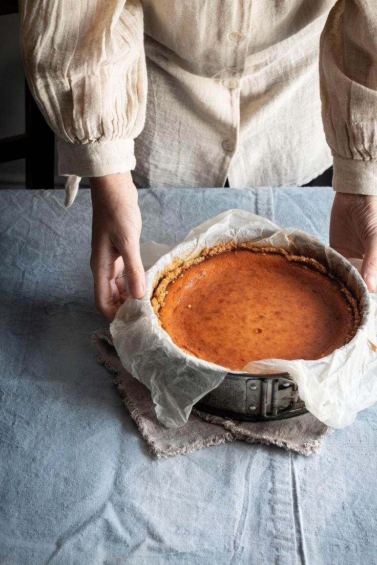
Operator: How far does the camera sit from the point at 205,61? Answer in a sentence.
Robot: The point at 205,61 appears at a camera distance of 47.4 in.
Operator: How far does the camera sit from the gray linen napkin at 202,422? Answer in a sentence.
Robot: The gray linen napkin at 202,422 appears at a camera distance of 38.8 in.
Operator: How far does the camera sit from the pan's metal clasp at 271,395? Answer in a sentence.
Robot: The pan's metal clasp at 271,395 appears at a camera distance of 37.5 in.
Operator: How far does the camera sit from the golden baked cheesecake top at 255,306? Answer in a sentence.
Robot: The golden baked cheesecake top at 255,306 appears at a camera distance of 41.6 in.
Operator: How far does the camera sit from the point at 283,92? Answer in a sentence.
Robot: The point at 283,92 appears at a camera distance of 51.7 in.
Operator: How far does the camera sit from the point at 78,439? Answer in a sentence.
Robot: The point at 78,439 appears at a camera distance of 38.2 in.
